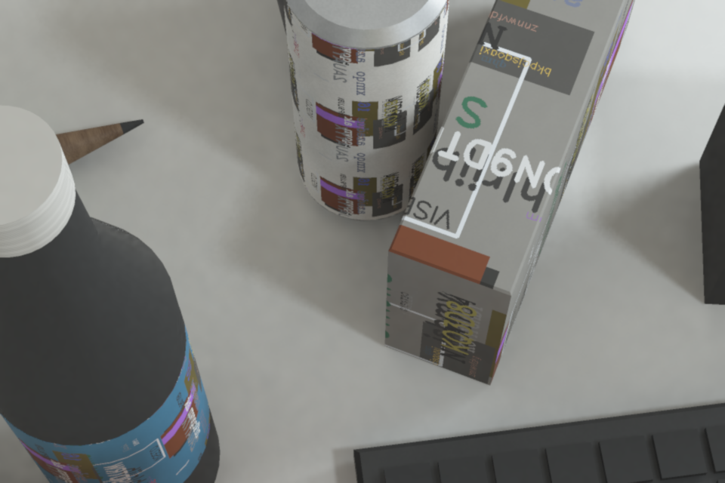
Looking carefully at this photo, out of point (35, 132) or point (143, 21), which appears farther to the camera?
point (143, 21)

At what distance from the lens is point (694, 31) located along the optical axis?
2.032 feet

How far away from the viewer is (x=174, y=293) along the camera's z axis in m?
0.42

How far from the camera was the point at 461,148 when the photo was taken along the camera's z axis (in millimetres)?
497

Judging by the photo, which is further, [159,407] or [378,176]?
[378,176]

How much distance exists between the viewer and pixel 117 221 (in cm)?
58.5

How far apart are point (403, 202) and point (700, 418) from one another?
13.5 cm

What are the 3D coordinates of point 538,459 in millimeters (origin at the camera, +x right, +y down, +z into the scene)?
(61, 76, 528)

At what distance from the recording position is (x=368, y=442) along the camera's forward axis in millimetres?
549

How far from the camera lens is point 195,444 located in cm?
49.0

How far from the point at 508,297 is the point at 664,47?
185 mm

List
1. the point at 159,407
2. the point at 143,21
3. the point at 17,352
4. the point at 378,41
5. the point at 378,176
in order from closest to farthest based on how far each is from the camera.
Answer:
the point at 17,352, the point at 159,407, the point at 378,41, the point at 378,176, the point at 143,21

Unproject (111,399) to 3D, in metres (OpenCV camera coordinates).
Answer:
(-0.067, 0.042, 0.407)

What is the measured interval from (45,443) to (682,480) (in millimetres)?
225

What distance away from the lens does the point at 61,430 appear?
0.42 m

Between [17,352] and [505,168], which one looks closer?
[17,352]

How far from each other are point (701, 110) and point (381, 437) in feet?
0.61

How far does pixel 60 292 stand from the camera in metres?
0.37

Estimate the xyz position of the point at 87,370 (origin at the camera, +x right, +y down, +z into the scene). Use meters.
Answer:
(-0.072, 0.034, 0.396)

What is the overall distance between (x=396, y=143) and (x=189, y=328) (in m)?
0.11

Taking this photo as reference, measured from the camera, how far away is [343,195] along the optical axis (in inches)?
22.17

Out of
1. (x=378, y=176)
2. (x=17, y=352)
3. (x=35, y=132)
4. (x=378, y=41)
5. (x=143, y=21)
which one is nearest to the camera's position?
(x=35, y=132)

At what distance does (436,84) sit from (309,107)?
4.4cm
